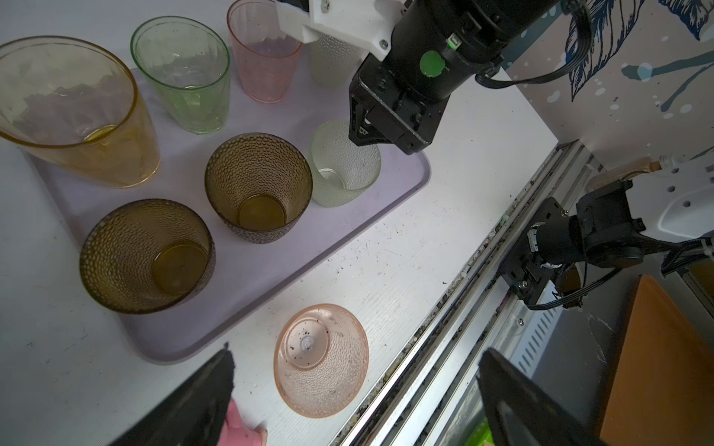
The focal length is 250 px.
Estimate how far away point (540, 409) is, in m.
0.066
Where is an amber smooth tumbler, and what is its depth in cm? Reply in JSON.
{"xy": [73, 109], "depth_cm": 21.1}
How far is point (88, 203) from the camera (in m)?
0.229
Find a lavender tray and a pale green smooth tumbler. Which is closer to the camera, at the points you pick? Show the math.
Lavender tray: at (167, 335), depth: about 22.3 cm
Pale green smooth tumbler: at (179, 51), depth: about 24.6 cm
Compare the depths: 22.3 < 24.6
Closer to the camera: lavender tray
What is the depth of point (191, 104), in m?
0.228
